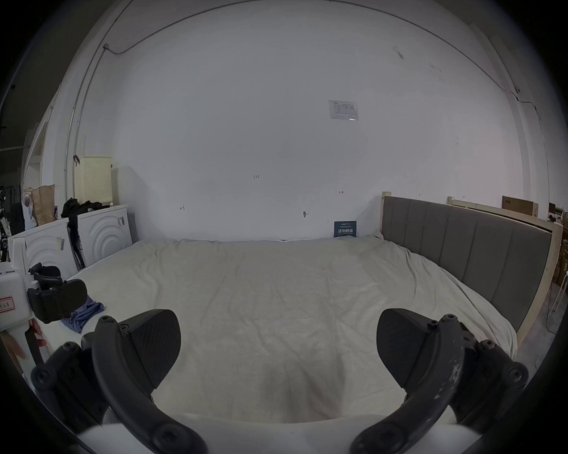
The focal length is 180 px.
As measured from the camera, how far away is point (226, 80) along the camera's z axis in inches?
40.34

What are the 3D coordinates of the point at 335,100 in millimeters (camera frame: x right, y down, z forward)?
(392, -942, 1056)

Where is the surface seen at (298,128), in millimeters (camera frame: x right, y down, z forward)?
(106, -701, 1117)

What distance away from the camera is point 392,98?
1.01 metres

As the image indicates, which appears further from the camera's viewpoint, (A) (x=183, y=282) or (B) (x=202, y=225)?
(B) (x=202, y=225)

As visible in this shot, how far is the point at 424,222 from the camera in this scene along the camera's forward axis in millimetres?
665

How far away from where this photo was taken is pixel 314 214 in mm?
1247

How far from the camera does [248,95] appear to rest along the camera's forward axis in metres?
1.06

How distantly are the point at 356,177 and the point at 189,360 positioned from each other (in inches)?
52.91

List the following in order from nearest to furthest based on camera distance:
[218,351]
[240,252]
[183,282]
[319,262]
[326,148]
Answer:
[218,351], [183,282], [319,262], [240,252], [326,148]

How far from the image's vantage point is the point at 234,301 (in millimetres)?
535

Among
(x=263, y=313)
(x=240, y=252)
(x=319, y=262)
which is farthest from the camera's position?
(x=240, y=252)

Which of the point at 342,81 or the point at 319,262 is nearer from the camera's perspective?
the point at 319,262

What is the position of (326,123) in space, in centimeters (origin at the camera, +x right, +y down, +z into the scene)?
(30.9, -74.5, 110.2)

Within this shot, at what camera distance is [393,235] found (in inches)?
38.17

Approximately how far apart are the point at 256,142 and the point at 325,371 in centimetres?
128.5

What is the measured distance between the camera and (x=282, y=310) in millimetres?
497

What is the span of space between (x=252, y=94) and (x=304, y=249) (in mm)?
1176

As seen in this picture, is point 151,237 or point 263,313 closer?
point 263,313

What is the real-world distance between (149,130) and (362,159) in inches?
72.17

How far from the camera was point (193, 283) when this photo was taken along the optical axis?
24.79 inches

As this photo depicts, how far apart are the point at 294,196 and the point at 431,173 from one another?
4.088 feet

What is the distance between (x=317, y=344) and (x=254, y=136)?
1.25m
